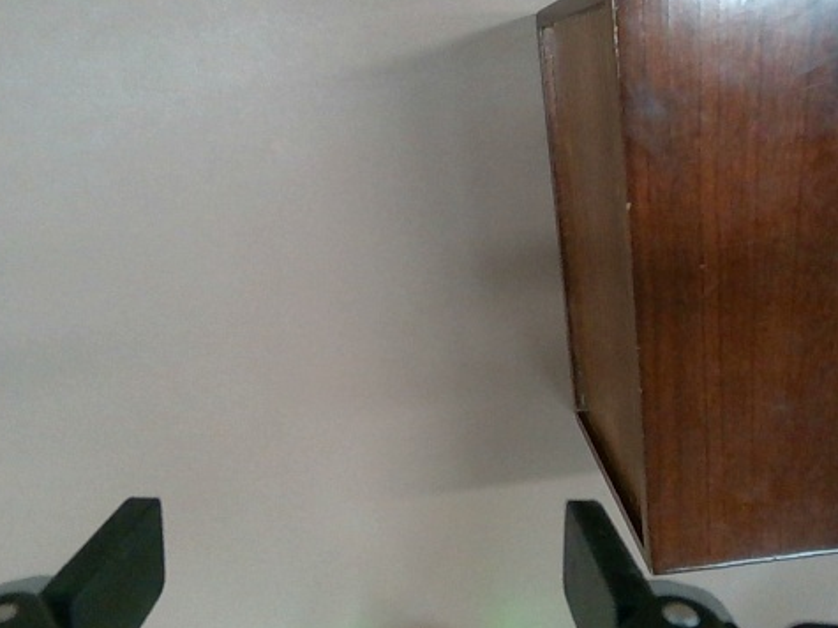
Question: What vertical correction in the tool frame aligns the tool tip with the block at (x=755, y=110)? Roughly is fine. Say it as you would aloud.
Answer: Up: thirteen centimetres

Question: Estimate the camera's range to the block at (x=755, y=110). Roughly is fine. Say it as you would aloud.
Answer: Thirty-four centimetres

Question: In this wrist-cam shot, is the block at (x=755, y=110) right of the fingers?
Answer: Yep

